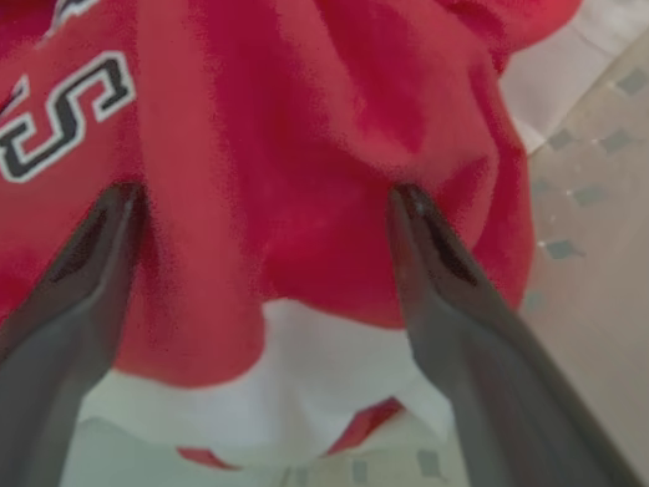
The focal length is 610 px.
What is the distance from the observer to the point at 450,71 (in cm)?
10.6

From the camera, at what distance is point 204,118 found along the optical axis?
9.8cm

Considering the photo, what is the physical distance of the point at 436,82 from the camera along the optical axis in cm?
10.6

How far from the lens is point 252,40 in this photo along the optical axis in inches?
3.96

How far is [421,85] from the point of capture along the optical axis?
107 mm

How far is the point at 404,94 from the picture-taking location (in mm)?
108

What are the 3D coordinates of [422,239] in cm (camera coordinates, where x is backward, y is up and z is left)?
(-9.7, 0.1, -1.5)

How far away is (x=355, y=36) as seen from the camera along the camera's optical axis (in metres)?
0.109

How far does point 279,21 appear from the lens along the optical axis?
0.098m

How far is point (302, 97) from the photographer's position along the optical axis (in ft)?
0.333

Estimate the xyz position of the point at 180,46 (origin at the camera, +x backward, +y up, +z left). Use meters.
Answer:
(-0.096, 0.032, 0.023)
